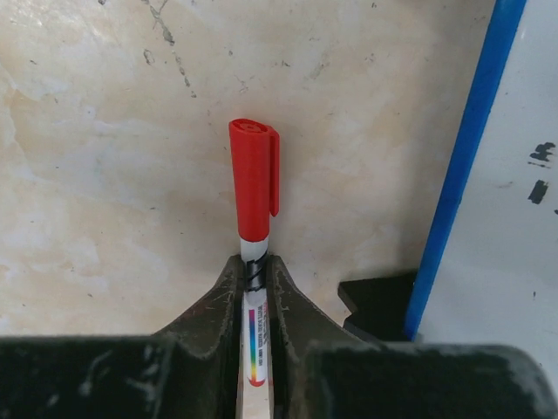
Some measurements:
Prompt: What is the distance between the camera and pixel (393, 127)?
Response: Roughly 12.4 cm

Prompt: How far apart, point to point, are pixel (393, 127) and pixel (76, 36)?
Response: Roughly 9.6 cm

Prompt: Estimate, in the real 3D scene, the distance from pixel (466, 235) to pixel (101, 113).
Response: Roughly 11.3 cm

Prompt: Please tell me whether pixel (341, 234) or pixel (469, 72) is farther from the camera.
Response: Pixel (341, 234)

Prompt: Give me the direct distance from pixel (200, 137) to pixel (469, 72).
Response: Roughly 8.5 cm

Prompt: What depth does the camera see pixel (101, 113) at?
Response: Roughly 10.7 cm

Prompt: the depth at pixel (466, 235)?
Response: Roughly 11.3 cm

